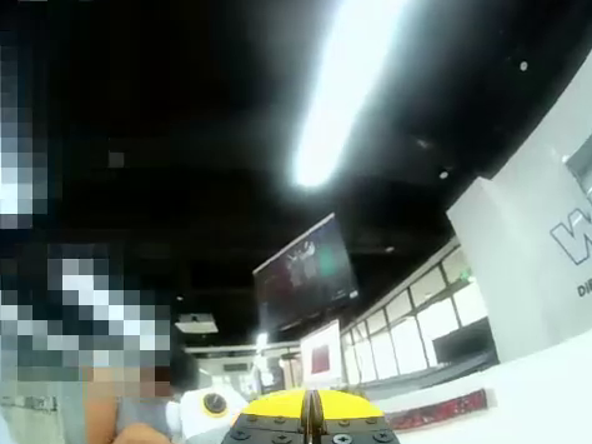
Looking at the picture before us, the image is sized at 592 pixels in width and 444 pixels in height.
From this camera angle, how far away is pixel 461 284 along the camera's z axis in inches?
121.03

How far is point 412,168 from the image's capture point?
8.279 ft

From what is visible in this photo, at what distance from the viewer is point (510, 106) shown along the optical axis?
1939 millimetres

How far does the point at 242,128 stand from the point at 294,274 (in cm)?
145.1

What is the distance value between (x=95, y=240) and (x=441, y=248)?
4.683m

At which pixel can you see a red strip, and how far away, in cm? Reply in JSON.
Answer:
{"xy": [441, 412], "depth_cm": 36.8}

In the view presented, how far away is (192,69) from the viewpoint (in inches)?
64.10

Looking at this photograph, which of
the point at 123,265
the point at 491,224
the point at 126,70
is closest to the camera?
the point at 126,70

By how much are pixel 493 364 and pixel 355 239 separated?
2263 mm

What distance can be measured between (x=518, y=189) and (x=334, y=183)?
195.9 centimetres

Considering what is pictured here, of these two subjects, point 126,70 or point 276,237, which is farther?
point 276,237

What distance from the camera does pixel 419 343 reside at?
12.055 ft

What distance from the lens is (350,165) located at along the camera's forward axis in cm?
245.6

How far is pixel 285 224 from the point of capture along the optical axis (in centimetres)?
292.7

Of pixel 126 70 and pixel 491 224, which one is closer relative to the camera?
pixel 126 70

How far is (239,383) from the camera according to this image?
4374mm

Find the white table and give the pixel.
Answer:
(585,403)

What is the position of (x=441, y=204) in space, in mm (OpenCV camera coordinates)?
(1819, -273, 2967)

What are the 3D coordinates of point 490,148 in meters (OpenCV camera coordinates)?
(2.186, -0.950, 2.351)
